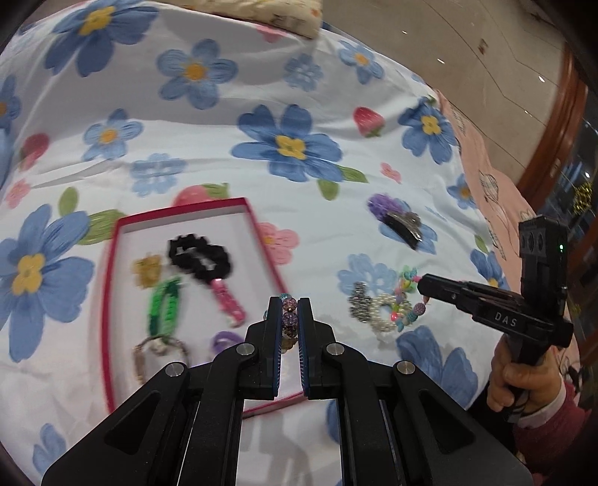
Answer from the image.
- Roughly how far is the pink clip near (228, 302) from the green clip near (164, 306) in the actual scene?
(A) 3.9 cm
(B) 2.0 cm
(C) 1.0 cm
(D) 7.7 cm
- (D)
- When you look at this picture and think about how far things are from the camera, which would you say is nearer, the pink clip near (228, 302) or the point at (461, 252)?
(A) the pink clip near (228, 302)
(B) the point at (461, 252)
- (A)
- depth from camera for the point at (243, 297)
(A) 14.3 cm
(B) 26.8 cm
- (B)
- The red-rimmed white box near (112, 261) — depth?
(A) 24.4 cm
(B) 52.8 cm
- (A)
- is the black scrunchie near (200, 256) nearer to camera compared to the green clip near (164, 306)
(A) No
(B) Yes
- (A)
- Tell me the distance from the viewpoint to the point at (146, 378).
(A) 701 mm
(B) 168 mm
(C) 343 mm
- (B)
